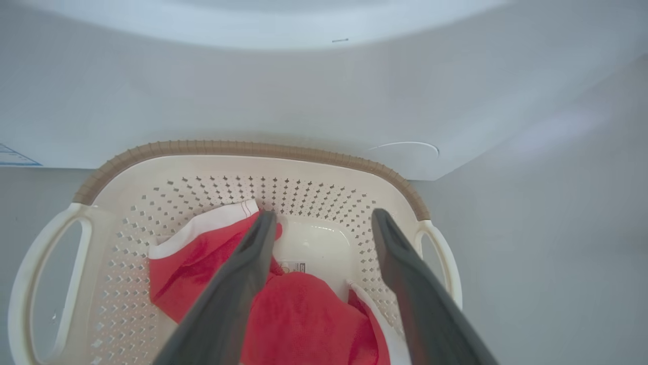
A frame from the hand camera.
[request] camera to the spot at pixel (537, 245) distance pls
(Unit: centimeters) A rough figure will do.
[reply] Roughly 43 cm.
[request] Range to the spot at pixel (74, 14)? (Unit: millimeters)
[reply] About 124 mm.
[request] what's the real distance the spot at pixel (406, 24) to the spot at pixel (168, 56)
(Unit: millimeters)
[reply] I'd say 146 mm.
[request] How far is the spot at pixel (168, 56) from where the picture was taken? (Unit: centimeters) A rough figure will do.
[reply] That's 15 cm.
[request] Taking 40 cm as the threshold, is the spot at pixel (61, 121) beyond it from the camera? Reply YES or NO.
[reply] NO
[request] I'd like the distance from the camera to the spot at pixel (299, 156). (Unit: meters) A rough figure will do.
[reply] Looks like 0.24 m.
